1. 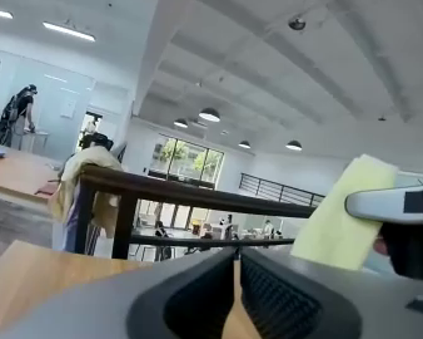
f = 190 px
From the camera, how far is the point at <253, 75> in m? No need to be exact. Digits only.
4.1
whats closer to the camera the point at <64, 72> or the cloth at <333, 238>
cloth at <333, 238>
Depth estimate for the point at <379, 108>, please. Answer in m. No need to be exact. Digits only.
3.5
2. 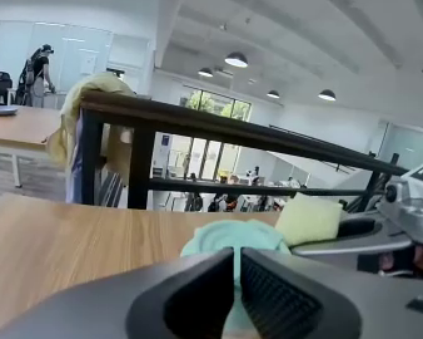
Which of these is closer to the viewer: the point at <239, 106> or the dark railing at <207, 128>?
dark railing at <207, 128>
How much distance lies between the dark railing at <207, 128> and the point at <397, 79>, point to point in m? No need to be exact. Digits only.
6.0
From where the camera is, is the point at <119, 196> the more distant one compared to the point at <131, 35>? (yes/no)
no
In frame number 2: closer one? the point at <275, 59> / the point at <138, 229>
point at <138, 229>
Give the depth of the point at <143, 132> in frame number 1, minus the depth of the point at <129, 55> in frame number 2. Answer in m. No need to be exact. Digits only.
2.3
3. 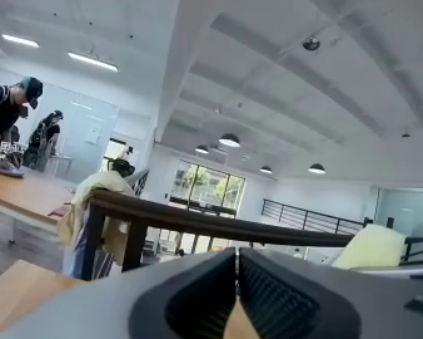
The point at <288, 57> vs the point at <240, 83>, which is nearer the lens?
point at <288, 57>
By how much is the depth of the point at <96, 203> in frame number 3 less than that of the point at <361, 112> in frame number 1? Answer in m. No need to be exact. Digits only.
3.4
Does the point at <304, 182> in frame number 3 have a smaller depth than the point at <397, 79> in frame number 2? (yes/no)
no
